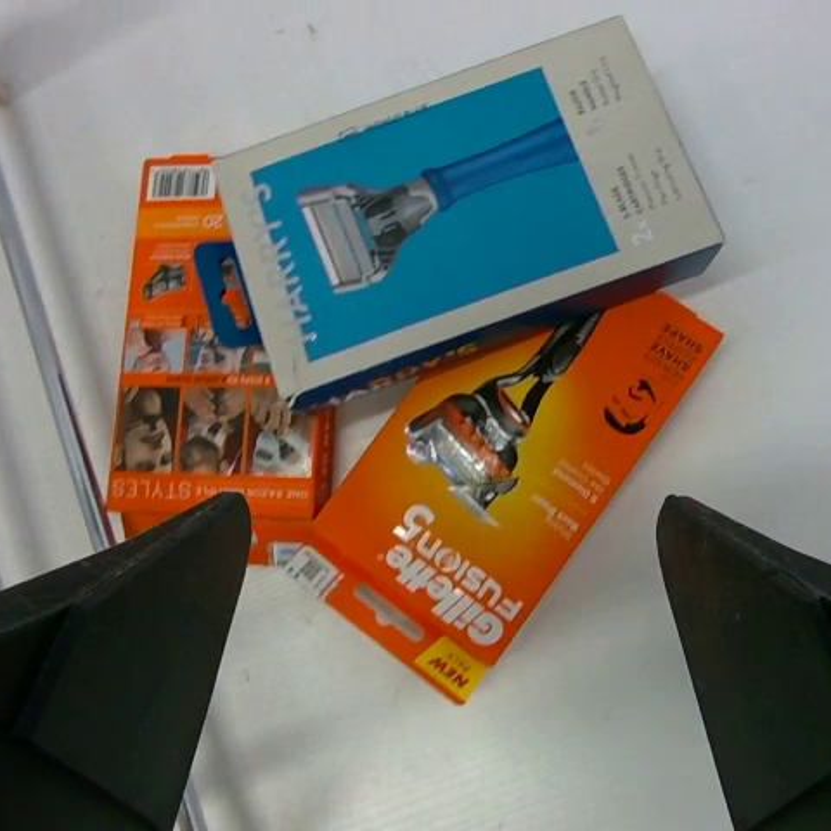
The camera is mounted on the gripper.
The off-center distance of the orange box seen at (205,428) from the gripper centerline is 0.11m to the left.
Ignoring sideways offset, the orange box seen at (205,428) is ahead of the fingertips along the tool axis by 0.11m.
